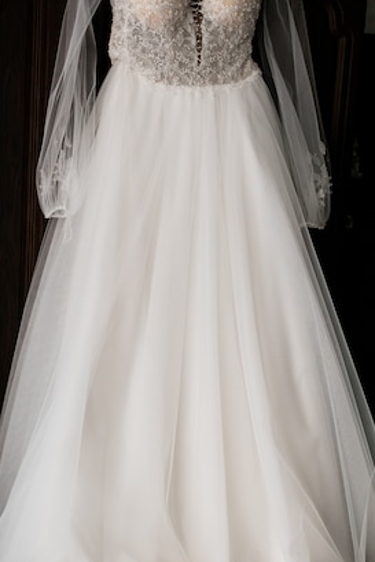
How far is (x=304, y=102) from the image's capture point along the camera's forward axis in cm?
197

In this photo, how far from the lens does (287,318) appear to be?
1864 millimetres

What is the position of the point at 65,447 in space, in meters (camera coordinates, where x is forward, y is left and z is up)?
(1.72, 0.28, -0.37)

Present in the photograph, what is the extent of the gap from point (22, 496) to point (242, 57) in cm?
118

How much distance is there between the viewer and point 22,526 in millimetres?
1723

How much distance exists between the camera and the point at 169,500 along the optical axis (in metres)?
1.82

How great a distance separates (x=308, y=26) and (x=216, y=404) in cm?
105

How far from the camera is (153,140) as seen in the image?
183cm

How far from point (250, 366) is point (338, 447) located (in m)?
0.31

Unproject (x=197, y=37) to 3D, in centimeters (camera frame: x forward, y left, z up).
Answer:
(187, -2, 59)

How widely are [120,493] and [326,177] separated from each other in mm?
949

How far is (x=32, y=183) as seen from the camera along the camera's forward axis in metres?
1.96

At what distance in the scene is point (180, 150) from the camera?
183cm

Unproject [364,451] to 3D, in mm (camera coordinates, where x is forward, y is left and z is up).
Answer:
(1888, -430, -414)

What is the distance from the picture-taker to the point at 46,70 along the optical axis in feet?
6.28

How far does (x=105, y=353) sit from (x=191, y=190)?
1.44ft

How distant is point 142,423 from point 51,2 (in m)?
1.05

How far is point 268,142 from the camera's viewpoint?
1901mm
